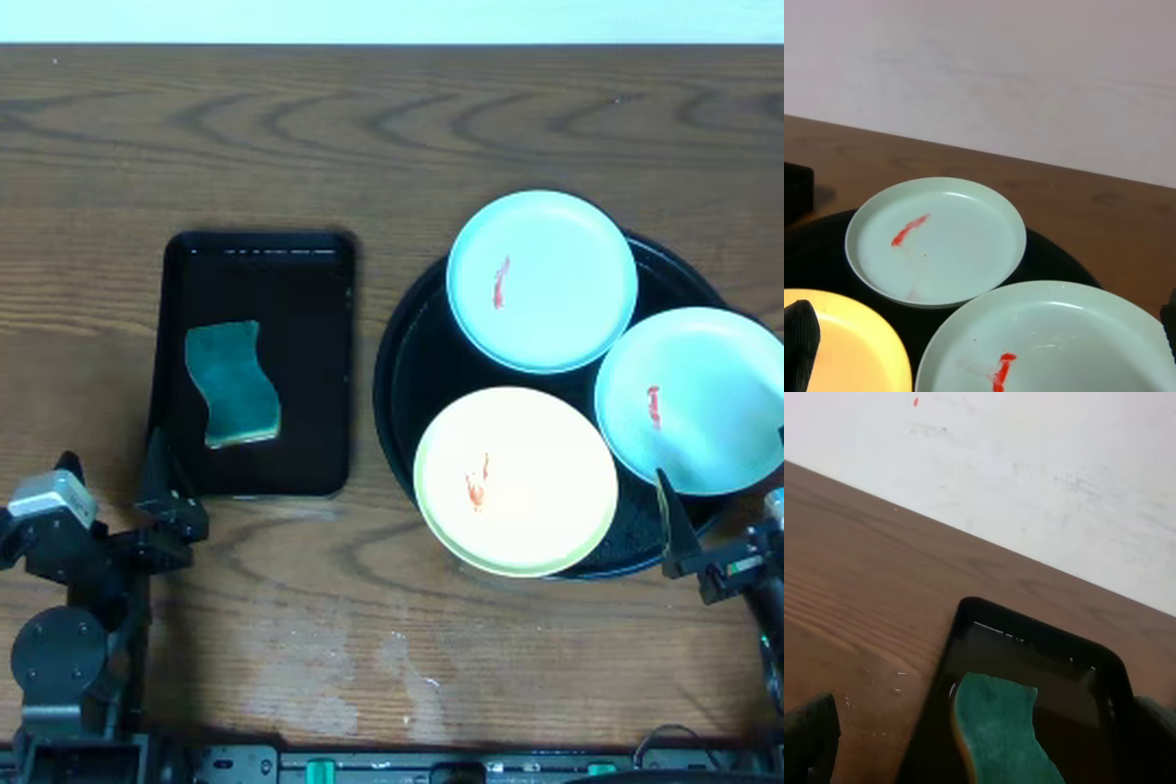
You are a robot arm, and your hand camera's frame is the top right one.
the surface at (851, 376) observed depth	250 mm
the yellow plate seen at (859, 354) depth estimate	265 mm
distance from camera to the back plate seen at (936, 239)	383 mm
